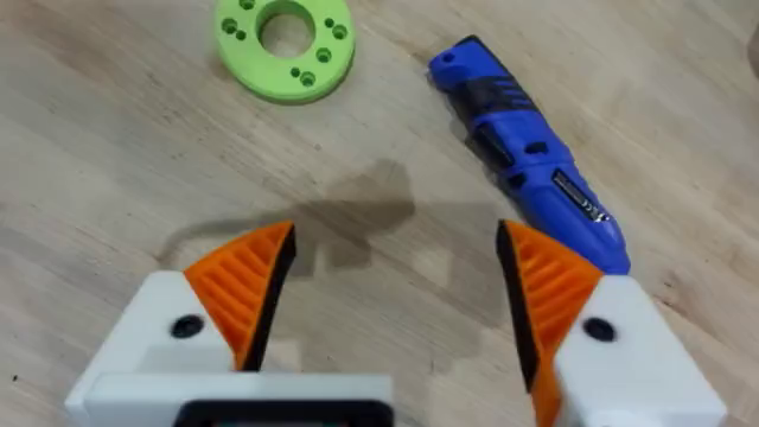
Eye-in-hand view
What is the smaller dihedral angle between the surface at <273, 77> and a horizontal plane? 1 degree
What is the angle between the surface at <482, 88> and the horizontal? 12 degrees
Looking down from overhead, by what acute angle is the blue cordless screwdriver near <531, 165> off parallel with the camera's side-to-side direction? 54 degrees
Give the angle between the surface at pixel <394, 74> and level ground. 0 degrees
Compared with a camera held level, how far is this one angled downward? 80 degrees
